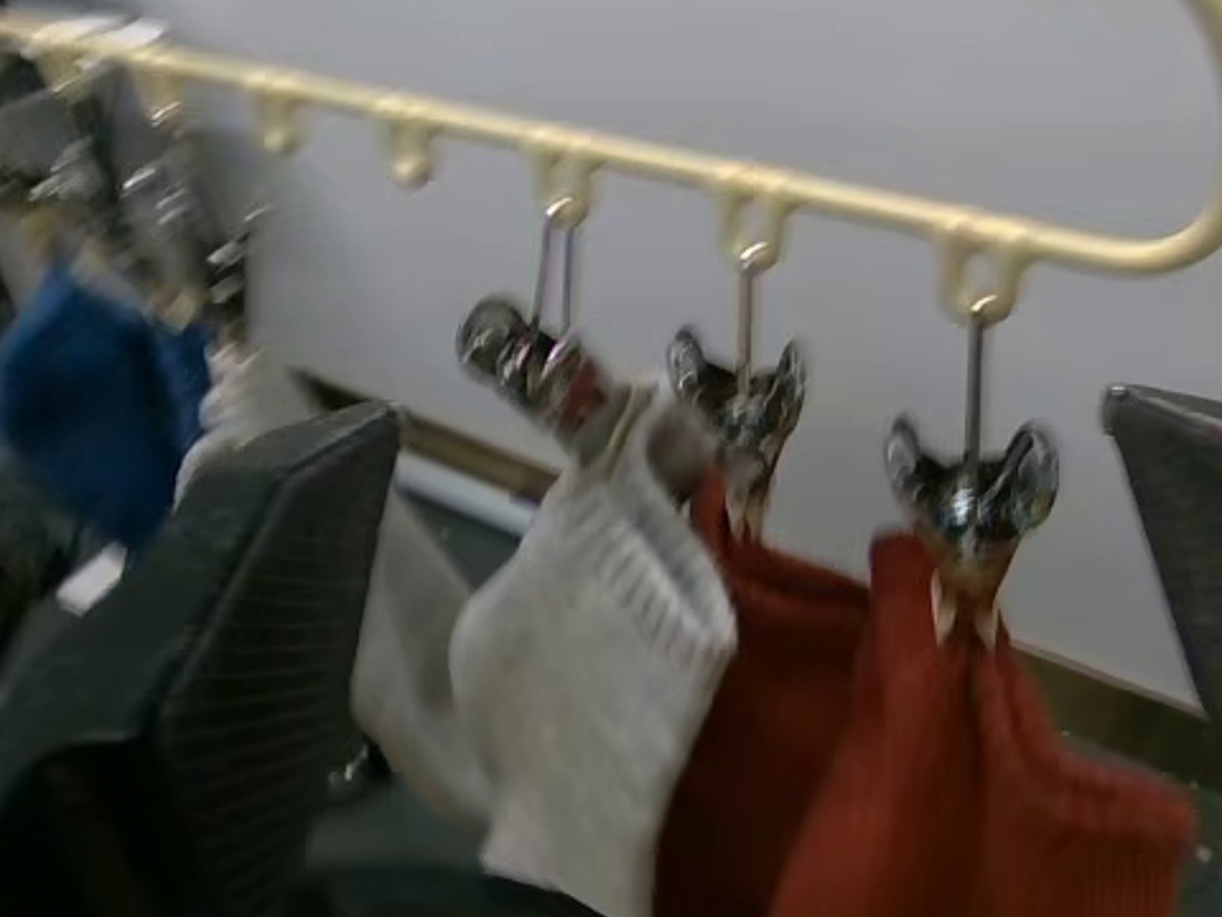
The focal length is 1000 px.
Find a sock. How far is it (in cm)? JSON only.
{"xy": [596, 643], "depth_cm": 21.9}
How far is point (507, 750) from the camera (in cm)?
23.4
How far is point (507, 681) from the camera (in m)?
0.231
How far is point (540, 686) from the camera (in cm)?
22.7
